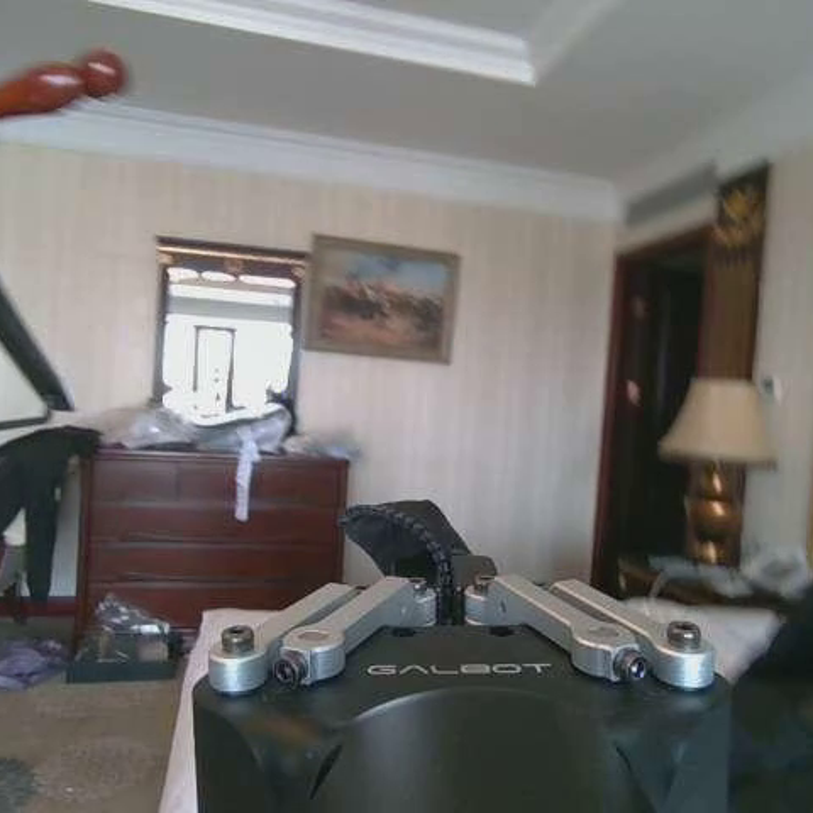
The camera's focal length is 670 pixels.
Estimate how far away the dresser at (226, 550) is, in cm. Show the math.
Real span ≈ 114.8 cm
Opposite edges: (80, 545), (341, 555)
Apparent span = √((341 − 80)² + (555 − 545)²) = 261 px
Distance = focal length × real span ÷ apparent span = 670 × 114.8 ÷ 261 = 294.7 cm
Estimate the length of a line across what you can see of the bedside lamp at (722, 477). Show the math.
Real span ≈ 75.1 cm
Opposite edges: (697, 378), (740, 547)
Apparent span = √((740 − 697)² + (547 − 378)²) = 174 px
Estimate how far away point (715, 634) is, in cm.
159.4
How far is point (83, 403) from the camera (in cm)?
330.2
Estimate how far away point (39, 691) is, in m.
2.479
